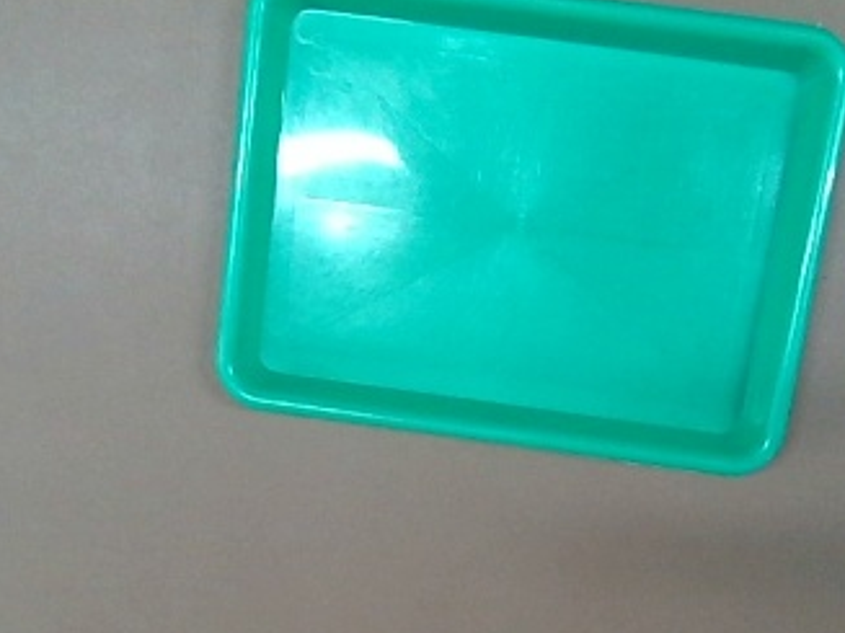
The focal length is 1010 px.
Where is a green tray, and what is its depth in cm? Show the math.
Position in the image: (512, 207)
Edges: (236, 175), (820, 258)
Size in the image = sqrt((820 - 236)**2 + (258 - 175)**2) = 590 px
Real size ~ 33.5 cm
Distance = focal length * real size / size in the image = 1010 * 33.5 / 590 = 57.3 cm
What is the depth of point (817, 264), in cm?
58.6
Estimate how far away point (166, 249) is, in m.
0.60
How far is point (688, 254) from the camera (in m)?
0.59
